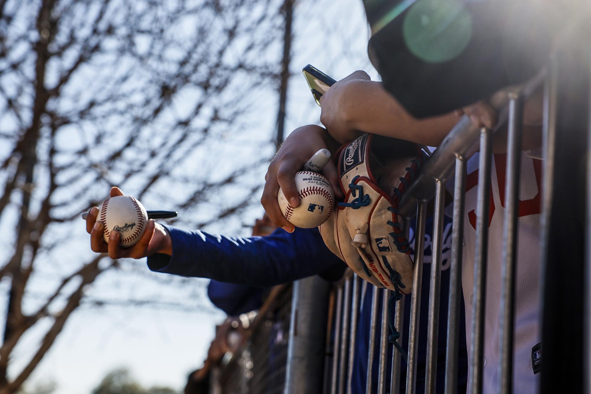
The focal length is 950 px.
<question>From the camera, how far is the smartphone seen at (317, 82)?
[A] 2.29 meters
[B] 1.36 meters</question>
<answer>[B]</answer>
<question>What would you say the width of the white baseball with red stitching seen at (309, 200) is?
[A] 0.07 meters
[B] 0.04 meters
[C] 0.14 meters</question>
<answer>[A]</answer>
